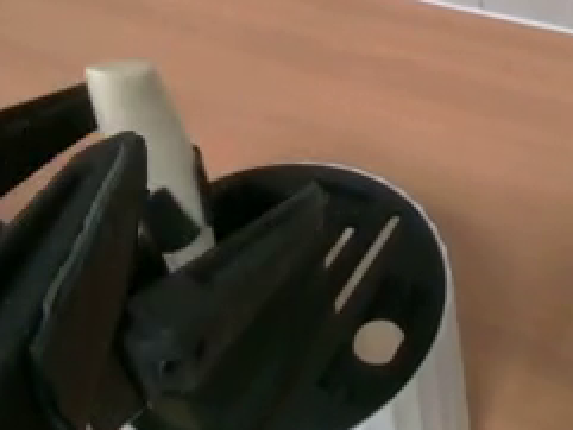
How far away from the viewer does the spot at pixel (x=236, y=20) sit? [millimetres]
857 mm
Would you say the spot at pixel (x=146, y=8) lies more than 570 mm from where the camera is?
Yep
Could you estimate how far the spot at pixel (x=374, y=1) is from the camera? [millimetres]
803 mm
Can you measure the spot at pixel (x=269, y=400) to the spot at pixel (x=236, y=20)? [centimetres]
63.3 cm
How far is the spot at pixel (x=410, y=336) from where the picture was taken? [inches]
11.8 in
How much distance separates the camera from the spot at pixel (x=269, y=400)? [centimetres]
29.2 cm
